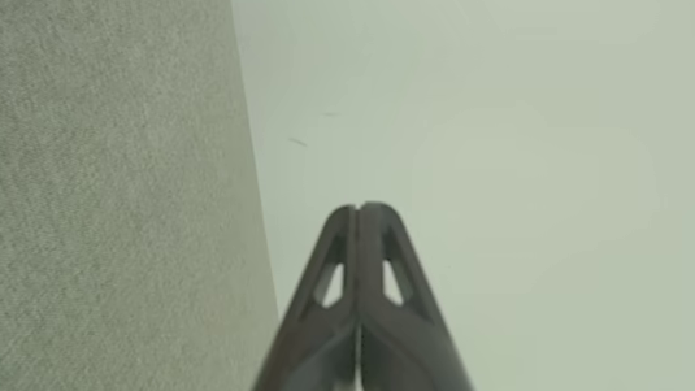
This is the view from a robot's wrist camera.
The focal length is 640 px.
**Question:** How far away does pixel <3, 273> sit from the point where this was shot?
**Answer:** ~20.5 cm.

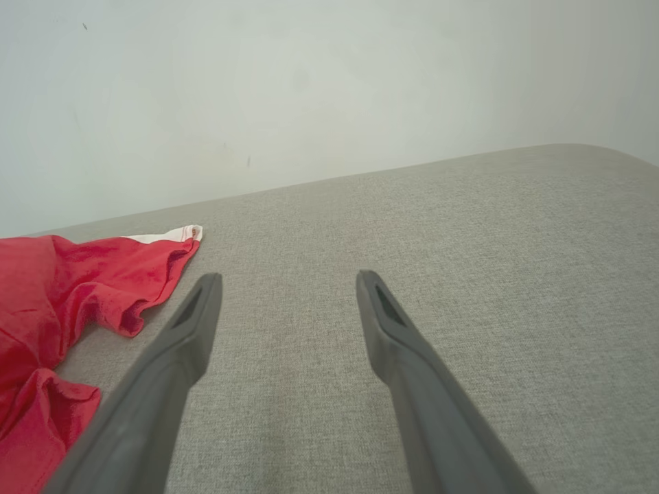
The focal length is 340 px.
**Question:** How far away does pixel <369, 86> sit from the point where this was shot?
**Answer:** ~56.2 cm.

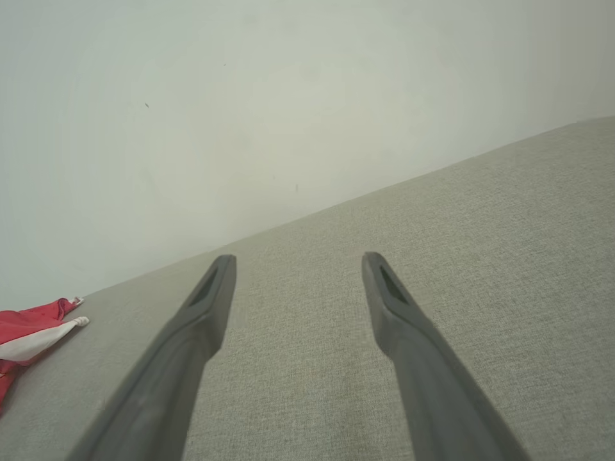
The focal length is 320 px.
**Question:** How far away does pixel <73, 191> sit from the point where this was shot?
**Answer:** ~68.3 cm.

